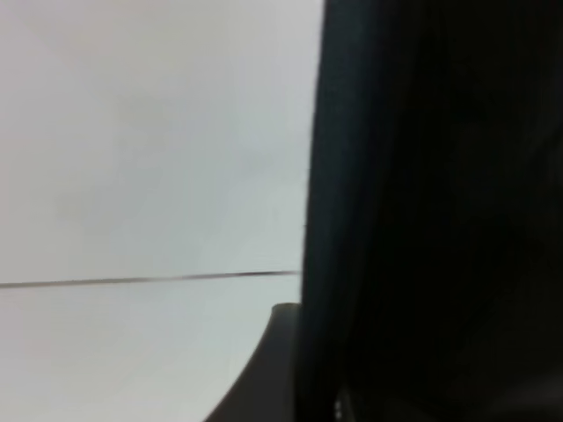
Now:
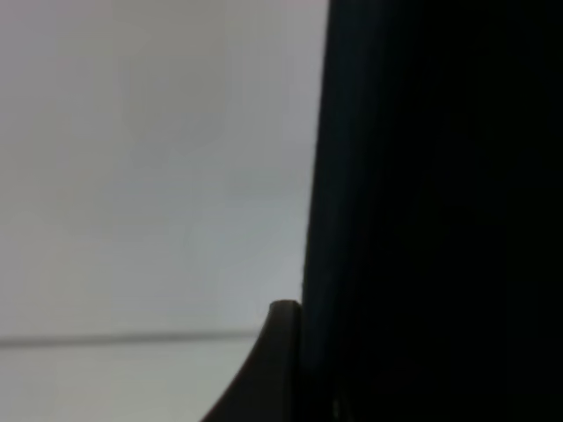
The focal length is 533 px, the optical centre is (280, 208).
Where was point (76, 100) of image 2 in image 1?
[211, 135]
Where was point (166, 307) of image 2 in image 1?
[265, 265]
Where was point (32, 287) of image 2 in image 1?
[191, 254]
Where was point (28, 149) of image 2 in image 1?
[188, 167]
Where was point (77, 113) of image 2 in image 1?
[212, 143]
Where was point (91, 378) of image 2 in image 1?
[224, 316]
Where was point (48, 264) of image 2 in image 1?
[199, 238]
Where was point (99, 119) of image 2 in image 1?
[224, 144]
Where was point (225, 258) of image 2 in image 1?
[298, 230]
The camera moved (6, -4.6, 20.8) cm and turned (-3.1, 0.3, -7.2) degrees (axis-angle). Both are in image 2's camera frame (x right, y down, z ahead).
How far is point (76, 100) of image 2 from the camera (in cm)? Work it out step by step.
In image 1: (211, 135)
Lens distortion: small
Without the rotation = (211, 135) rotated by (3.1, -0.3, 7.2) degrees = (219, 97)
Shift in x = 219 - 76 = 143 px
Pixels from centre = 219 - 280 = -61 px
Depth = (focal length · move right - pixels from centre · move ahead) / shift = (533 · 6 - (-61) · 20.8) / 143 = (3198 - (-1268.8)) / 143 = 4466.8 / 143 = 31.2 cm
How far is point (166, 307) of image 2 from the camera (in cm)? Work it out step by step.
In image 1: (265, 265)
Lens distortion: small
Without the rotation = (265, 265) rotated by (3.1, -0.3, 7.2) degrees = (257, 234)
Shift in x = 257 - 166 = 91 px
Pixels from centre = 257 - 280 = -23 px
Depth = (focal length · move right - pixels from centre · move ahead) / shift = (533 · 6 - (-23) · 20.8) / 91 = (3198 - (-478.4)) / 91 = 3676.4 / 91 = 40.4 cm
